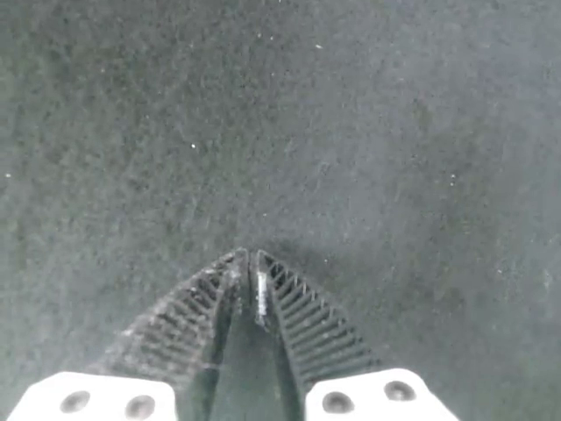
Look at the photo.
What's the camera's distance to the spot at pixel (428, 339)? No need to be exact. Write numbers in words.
Fourteen centimetres
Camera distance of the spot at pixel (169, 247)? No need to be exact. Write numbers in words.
Thirteen centimetres
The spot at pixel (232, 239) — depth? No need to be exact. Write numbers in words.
Thirteen centimetres
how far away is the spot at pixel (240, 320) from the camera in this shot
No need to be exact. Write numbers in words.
Thirteen centimetres
